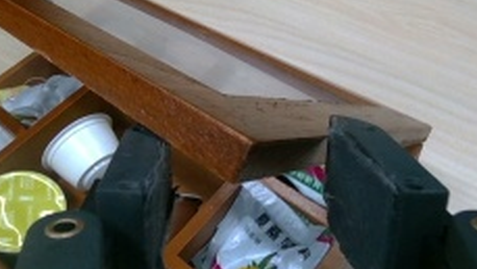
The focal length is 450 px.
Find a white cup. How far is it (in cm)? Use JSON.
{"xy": [80, 151], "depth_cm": 27.8}
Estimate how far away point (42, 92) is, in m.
0.31
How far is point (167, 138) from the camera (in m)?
0.09
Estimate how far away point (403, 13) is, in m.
0.38
